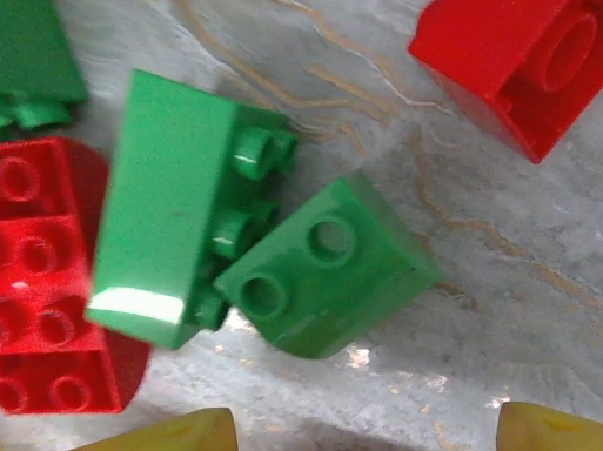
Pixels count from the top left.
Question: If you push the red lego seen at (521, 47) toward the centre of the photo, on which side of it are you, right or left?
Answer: Right

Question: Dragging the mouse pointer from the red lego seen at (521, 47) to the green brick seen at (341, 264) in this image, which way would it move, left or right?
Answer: Left

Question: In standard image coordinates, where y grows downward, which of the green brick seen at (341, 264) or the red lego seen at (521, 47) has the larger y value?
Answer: The green brick

